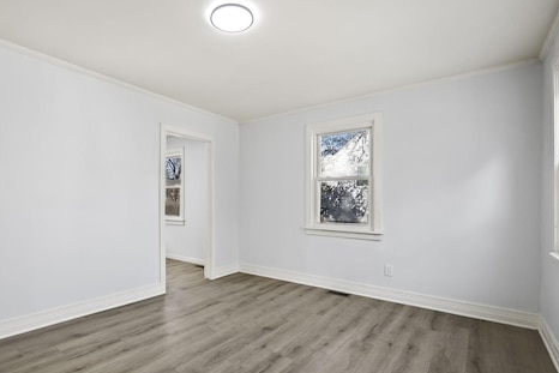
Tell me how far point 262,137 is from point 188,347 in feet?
11.3

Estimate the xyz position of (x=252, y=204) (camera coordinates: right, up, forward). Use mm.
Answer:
(-483, -314, 5148)

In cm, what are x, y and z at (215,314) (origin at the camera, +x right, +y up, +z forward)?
(-69, -137, 315)

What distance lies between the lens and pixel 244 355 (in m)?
2.33

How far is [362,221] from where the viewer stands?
4272 millimetres

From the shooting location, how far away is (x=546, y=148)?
3.09 meters

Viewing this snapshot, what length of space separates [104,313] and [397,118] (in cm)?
401

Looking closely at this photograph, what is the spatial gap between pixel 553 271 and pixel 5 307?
458 cm

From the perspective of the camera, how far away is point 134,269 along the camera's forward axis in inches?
137

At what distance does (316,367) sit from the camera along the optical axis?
2227 millimetres

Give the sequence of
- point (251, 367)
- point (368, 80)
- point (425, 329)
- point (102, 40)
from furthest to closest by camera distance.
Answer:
point (368, 80) > point (425, 329) > point (102, 40) > point (251, 367)

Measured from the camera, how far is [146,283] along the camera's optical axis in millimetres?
3603

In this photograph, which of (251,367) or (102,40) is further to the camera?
(102,40)

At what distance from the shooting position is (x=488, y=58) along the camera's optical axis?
3.29 meters

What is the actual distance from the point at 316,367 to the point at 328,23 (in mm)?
2576

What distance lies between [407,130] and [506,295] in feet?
6.51

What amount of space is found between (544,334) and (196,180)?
4.98 metres

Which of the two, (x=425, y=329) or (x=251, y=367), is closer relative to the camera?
(x=251, y=367)

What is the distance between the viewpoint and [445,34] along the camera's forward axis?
280 centimetres

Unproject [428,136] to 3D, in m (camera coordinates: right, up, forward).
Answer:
(1.64, 0.55, 3.80)

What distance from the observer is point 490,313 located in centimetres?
336

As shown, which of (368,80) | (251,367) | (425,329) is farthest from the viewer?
(368,80)

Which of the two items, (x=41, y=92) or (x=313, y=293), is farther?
(x=313, y=293)
